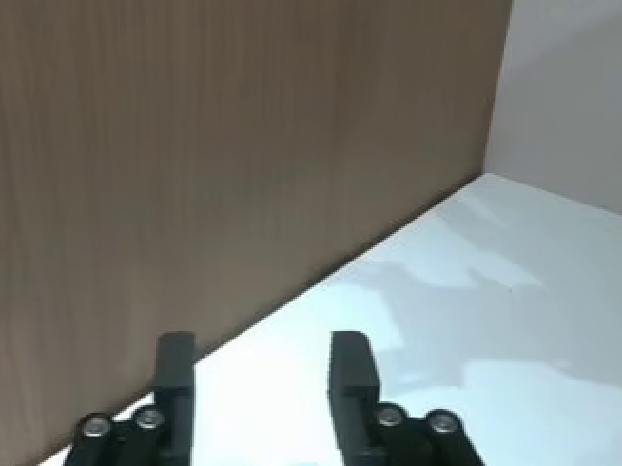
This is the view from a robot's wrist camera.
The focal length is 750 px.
Q1. Could you estimate how far pixel column 278, row 352 is from the camera (millimetres)? Number only.
A1. 538

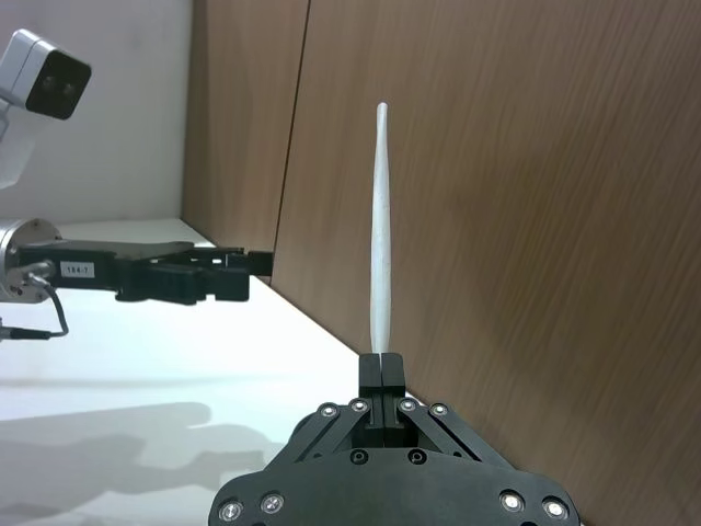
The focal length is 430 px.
Q2. Could you estimate how far pixel column 234, row 441 is from the camera (millimetres)? Number only.
A2. 427

